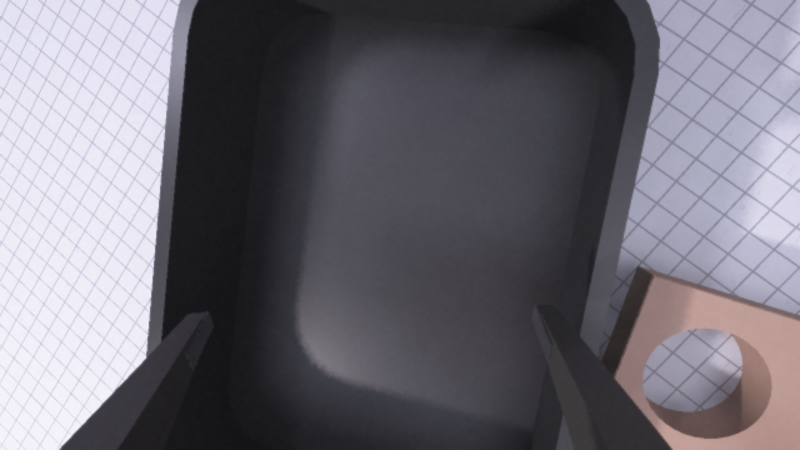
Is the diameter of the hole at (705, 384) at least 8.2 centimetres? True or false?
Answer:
false
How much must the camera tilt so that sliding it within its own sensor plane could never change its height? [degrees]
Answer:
14°
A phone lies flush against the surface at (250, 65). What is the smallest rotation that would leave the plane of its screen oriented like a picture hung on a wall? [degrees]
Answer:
0°
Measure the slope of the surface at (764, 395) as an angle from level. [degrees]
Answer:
89°
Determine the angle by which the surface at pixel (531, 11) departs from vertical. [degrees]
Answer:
0°
